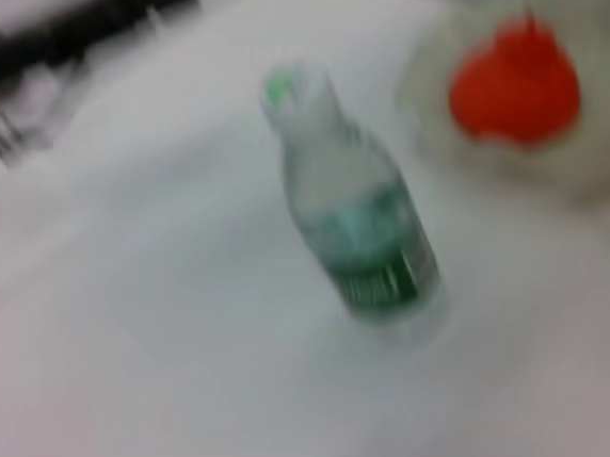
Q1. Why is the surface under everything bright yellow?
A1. It's not yellow; it's whitish.

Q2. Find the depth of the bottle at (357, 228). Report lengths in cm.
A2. about 30.7 cm

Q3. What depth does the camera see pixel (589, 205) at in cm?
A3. about 38.2 cm

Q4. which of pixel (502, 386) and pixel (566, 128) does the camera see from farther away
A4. pixel (566, 128)

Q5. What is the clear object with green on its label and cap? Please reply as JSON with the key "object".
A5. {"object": "bottle"}

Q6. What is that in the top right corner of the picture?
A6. It's a blurry, rounded red object with a small knob on top, resting on something pale.

